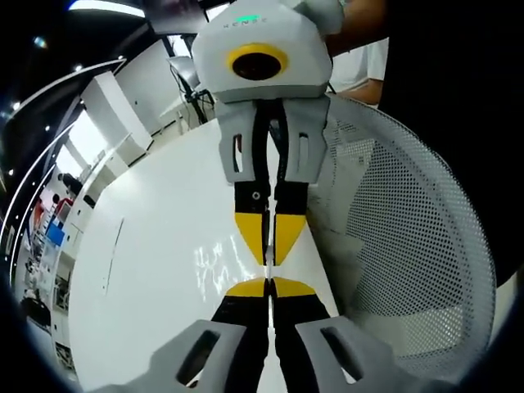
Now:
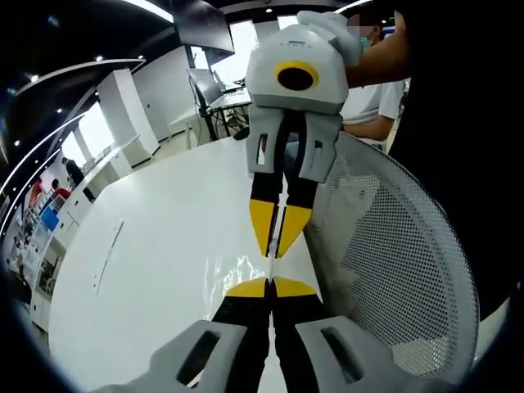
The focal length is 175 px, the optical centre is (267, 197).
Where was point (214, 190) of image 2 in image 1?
[207, 172]
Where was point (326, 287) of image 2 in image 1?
[331, 258]
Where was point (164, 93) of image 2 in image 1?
[150, 87]
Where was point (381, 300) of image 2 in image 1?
[389, 270]
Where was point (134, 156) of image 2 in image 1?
[129, 155]
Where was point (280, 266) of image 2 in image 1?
hidden
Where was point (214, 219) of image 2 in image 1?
[210, 200]
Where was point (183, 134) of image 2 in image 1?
[175, 124]
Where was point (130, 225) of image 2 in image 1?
[131, 222]
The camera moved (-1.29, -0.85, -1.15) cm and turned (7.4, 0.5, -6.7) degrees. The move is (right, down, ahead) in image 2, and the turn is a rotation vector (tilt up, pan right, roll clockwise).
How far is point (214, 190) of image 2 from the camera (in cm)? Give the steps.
Match in image 1: (207, 172)
Lens distortion: small
Without the rotation = (207, 172) rotated by (-7.4, -0.5, 6.7) degrees = (208, 188)
Parallax in x = 208 - 214 = -6 px, too small to triangulate
Depth by eye ≈ 47.0 cm
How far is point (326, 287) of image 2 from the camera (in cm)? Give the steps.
Match in image 1: (331, 258)
Lens distortion: too large to triangulate
Depth by eye ≈ 24.3 cm
